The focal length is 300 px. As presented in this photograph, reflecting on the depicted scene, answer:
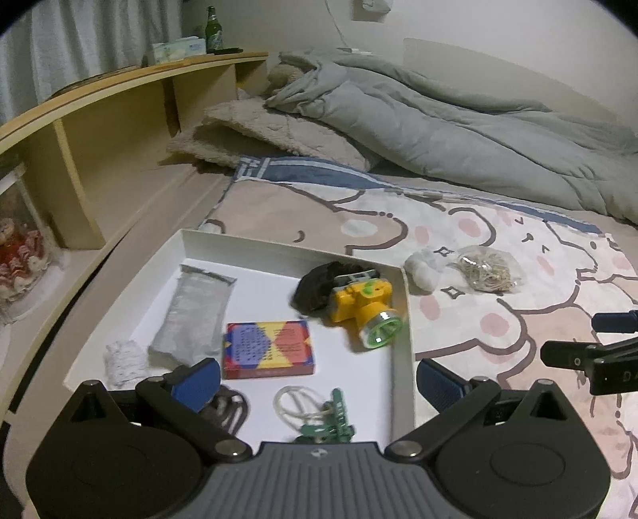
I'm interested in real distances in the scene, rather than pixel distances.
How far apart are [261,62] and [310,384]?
3.998 ft

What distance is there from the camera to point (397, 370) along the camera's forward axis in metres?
0.303

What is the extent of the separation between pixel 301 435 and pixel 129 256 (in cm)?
41.9

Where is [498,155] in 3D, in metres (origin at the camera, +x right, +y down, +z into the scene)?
(0.488, -0.376, 0.645)

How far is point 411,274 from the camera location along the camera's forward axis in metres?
0.438

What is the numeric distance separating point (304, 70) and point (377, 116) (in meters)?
0.214

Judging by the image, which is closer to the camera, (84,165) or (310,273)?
(310,273)

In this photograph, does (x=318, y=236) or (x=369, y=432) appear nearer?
(x=369, y=432)

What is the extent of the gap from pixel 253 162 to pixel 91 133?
0.460 m

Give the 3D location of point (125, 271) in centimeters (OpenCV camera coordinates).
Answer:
(-32.1, -3.8, 42.3)

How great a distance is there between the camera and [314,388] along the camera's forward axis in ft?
0.961

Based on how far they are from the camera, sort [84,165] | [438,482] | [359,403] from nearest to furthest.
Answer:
[438,482] < [359,403] < [84,165]

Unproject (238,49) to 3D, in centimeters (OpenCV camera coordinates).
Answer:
(-27.5, -83.2, 74.1)

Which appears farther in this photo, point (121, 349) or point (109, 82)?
point (109, 82)

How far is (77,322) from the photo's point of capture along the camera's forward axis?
34.5cm

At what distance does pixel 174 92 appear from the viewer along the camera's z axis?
0.796m

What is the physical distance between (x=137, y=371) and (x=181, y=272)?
0.546 ft

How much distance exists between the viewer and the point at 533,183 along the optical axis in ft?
2.082

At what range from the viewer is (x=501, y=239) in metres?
0.487

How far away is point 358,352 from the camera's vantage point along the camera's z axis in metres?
0.330

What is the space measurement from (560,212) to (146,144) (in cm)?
126.2

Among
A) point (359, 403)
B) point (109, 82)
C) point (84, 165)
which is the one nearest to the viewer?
point (359, 403)

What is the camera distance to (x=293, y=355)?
0.972ft
